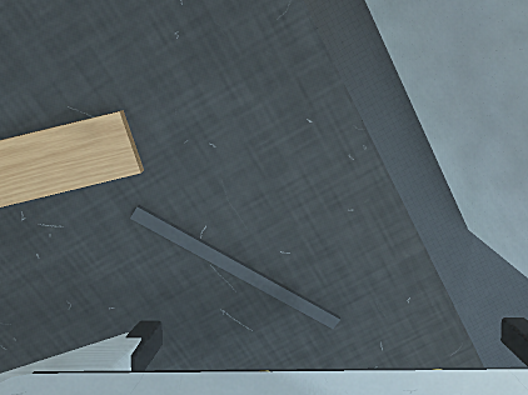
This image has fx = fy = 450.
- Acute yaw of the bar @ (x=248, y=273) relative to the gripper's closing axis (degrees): 34 deg
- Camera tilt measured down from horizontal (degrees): 73 deg
